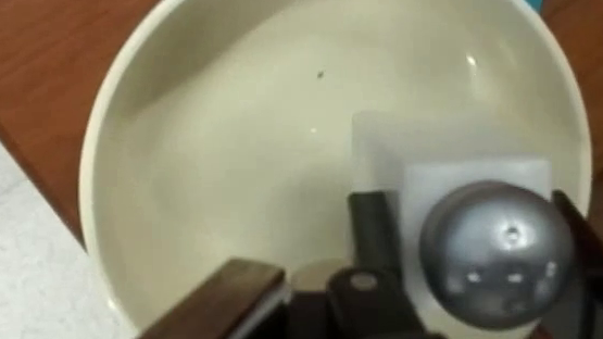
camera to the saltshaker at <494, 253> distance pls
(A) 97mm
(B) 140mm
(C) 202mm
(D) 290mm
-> B
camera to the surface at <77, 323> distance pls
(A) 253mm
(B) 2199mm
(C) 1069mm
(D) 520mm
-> C
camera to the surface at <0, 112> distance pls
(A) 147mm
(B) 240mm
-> B
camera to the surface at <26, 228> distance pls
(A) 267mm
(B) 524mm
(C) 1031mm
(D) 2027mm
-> C
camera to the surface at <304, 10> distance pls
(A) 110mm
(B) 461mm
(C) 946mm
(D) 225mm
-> D
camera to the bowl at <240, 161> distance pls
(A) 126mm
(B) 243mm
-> B
